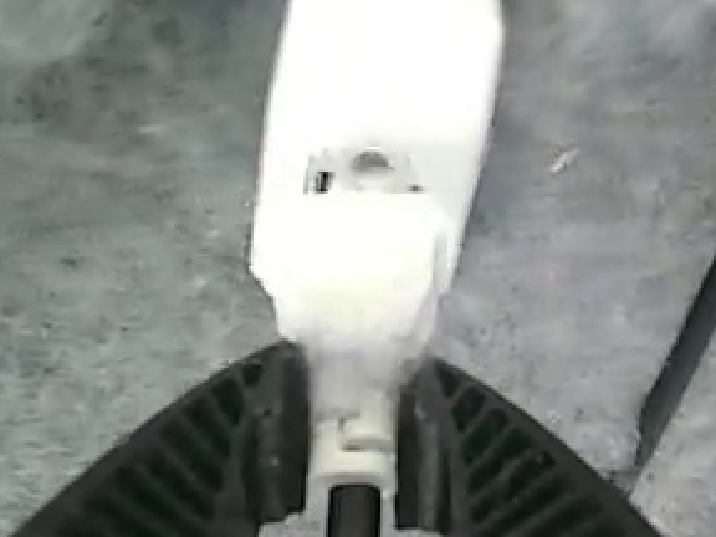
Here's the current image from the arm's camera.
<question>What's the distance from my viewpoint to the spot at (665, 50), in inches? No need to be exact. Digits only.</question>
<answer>6</answer>
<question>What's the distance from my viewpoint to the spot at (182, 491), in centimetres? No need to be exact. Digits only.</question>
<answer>11</answer>
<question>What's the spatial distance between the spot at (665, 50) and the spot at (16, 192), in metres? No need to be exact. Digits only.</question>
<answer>0.10</answer>
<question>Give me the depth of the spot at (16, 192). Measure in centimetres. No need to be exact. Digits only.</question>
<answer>18</answer>
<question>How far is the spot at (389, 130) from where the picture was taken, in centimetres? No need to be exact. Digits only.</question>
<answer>15</answer>
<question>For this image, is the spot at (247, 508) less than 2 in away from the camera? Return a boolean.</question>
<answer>false</answer>
